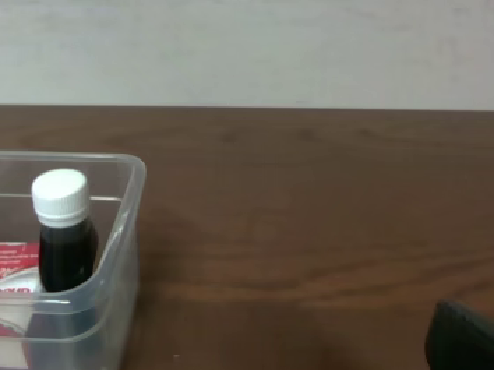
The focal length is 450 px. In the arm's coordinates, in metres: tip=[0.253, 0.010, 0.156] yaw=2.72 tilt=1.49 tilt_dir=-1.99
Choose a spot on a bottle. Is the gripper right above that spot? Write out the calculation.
Bottle: pixel (63, 239)
Going straight down, the gripper lands: below the image
Error right in the image ≈ -0.079 m
Error up in the image ≈ 0.127 m
Image right, in the arm's axes = (cos(yaw), sin(yaw)) = (cos(2.72), sin(2.72)) = (-0.912, 0.409)
Image up, in the arm's axes = (-sin(yaw), cos(yaw)) = (-0.409, -0.912)
Move = error right * image right + error up * image up = -0.079 * (-0.912, 0.409) + 0.127 * (-0.409, -0.912) = (0.020, -0.148) m
New position = tip + move = (0.253, 0.010) + (0.020, -0.148) = (0.273, -0.138) m
Length of the move = sqrt(0.020^2 + (-0.148)^2) = 0.149 m
Lined up (within 0.02 m)? 0.149 >= 0.02, so no
